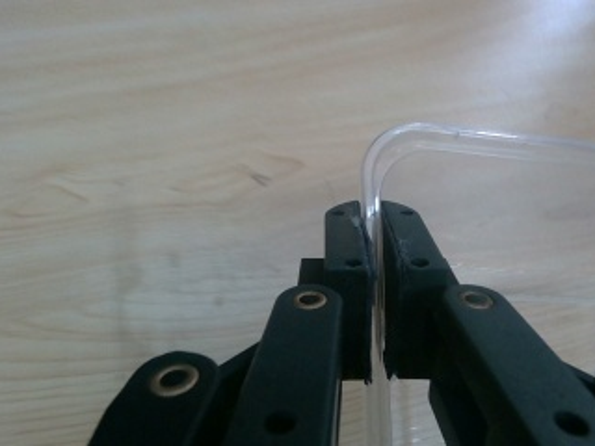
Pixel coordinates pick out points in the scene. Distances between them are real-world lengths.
Input: distance between the spot at column 179, row 21 and the spot at column 504, row 93?
Output: Around 19.2 cm.
Input: Length of the straight line joining the spot at column 246, row 244 and the spot at column 222, row 274?
Output: Around 1.7 cm.
Input: Could you estimate how far the spot at column 222, row 274 is from the camera?
Output: Around 17.5 cm.
Input: ok so the spot at column 346, row 123 and the spot at column 246, row 244, which one is further away from the camera in this shot
Output: The spot at column 346, row 123.
